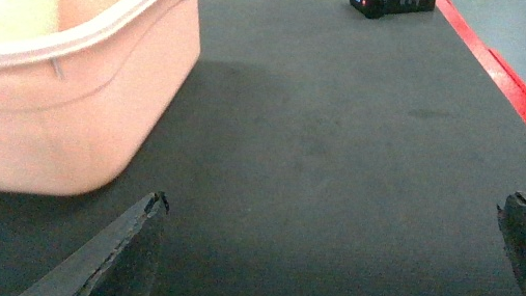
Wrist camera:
- For the box located at column 59, row 99, what's the left/right correction for the gripper in centimeters? Count right as positive.
= -16.0
- What forward advance puts the fingertips level with the box located at column 59, row 99 in centimeters?
= 15.3
